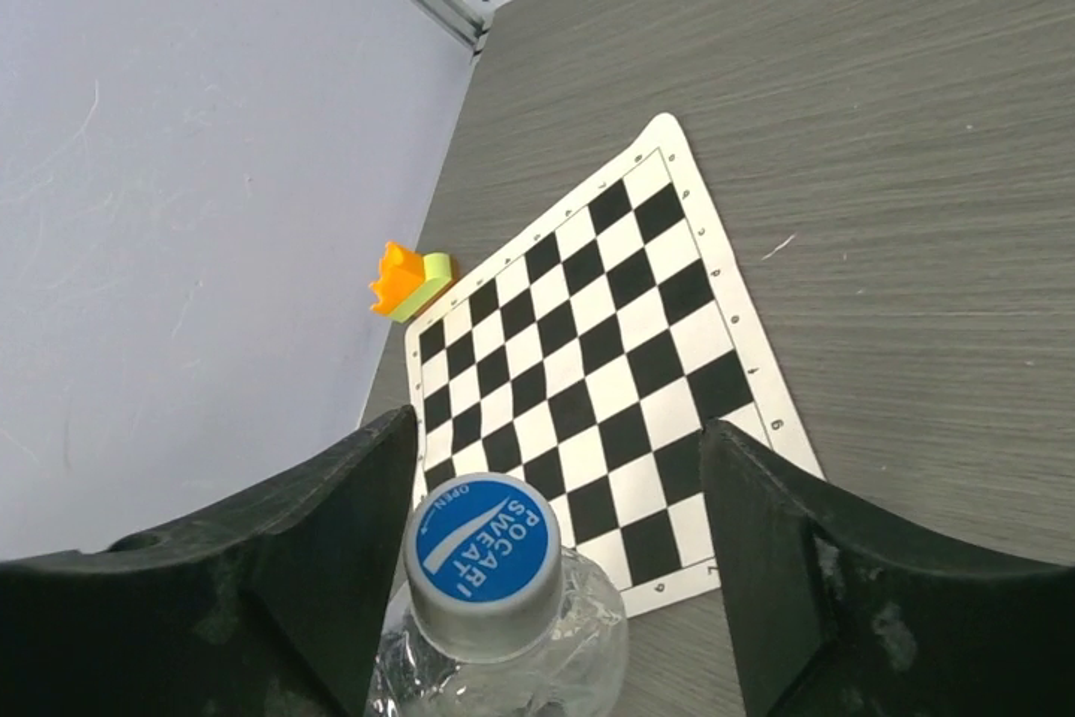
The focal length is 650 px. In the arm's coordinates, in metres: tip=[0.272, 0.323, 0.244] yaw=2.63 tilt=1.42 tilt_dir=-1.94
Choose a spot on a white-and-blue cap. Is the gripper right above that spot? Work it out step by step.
White-and-blue cap: at (483, 529)
Spot straight below the gripper: (899, 562)
Offset right in the image ≈ 0.004 m
Offset up in the image ≈ -0.026 m (as if seen from straight overhead; perspective puts the point's pixel above the landing spot)
Image right, in the arm's axes = (cos(yaw), sin(yaw)) = (cos(2.63), sin(2.63)) = (-0.872, 0.490)
Image up, in the arm's axes = (-sin(yaw), cos(yaw)) = (-0.490, -0.872)
Move = offset right * image right + offset up * image up = 0.004 * (-0.872, 0.490) + (-0.026) * (-0.490, -0.872) = (0.009, 0.025) m
Goal = tip + move = (0.272, 0.323) + (0.009, 0.025) = (0.281, 0.348) m
Length of the move = sqrt(0.009^2 + 0.025^2) = 0.027 m
Lined up (within 0.02 m)? 0.027 >= 0.02, so no
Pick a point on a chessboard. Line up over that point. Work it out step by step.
Chessboard: at (589, 347)
Spot straight below the gripper: (899, 562)
Offset right in the image ≈ -0.175 m
Offset up in the image ≈ 0.171 m
Image right, in the arm's axes = (cos(yaw), sin(yaw)) = (cos(2.63), sin(2.63)) = (-0.872, 0.490)
Image up, in the arm's axes = (-sin(yaw), cos(yaw)) = (-0.490, -0.872)
Move = offset right * image right + offset up * image up = -0.175 * (-0.872, 0.490) + 0.171 * (-0.490, -0.872) = (0.069, -0.235) m
Goal = tip + move = (0.272, 0.323) + (0.069, -0.235) = (0.341, 0.088) m
Length of the move = sqrt(0.069^2 + (-0.235)^2) = 0.245 m
Already lined up (within 0.02 m)? 0.245 >= 0.02, so no
